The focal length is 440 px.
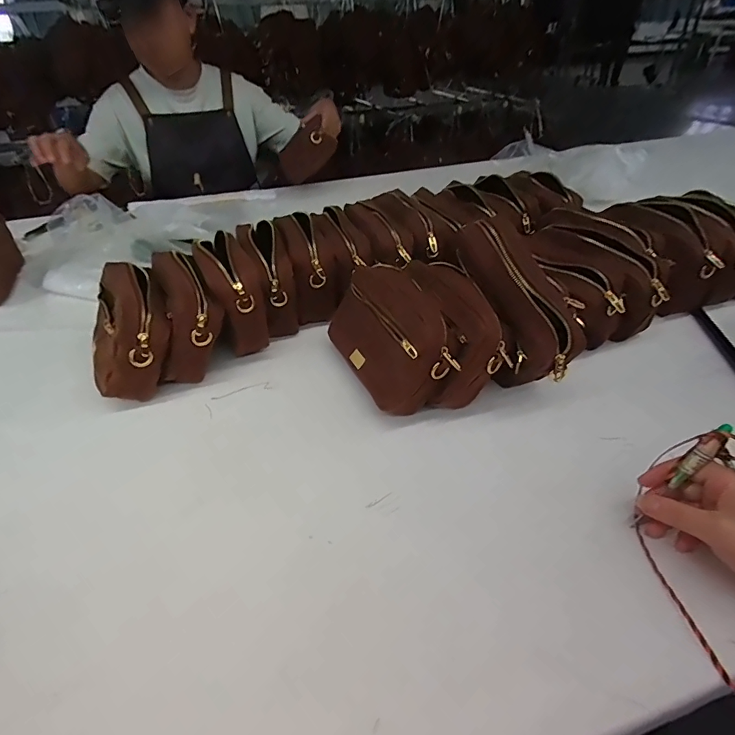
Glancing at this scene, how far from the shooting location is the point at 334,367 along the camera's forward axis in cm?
57.5

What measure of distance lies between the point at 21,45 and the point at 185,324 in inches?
98.49

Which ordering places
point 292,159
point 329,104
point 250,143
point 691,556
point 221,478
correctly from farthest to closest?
point 250,143, point 292,159, point 329,104, point 221,478, point 691,556

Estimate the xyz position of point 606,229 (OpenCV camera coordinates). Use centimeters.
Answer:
(33.2, -19.2, 61.0)

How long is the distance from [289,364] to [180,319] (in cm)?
14.6

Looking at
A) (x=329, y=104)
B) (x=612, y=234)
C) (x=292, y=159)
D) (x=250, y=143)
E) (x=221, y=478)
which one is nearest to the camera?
(x=221, y=478)

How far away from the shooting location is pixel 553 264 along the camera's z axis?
1.853 feet

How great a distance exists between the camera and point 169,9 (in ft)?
3.57

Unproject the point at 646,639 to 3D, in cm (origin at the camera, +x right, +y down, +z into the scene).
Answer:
(21.4, 20.9, 33.7)

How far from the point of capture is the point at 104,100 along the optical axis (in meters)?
1.23

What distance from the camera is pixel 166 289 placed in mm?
570

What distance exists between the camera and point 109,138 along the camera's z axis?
1.26 m

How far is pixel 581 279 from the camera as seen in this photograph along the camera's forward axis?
21.50 inches

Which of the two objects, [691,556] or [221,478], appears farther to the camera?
[221,478]

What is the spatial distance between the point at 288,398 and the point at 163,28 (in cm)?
113.8

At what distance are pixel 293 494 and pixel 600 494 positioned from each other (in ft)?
1.02

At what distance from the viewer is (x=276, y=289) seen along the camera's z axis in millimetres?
595

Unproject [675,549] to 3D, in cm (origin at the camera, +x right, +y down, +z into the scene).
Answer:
(26.8, 15.9, 38.3)

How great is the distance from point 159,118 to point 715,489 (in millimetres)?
1503

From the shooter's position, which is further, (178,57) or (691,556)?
(178,57)

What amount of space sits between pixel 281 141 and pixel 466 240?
1.19 m

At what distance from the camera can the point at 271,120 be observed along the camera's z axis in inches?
55.11
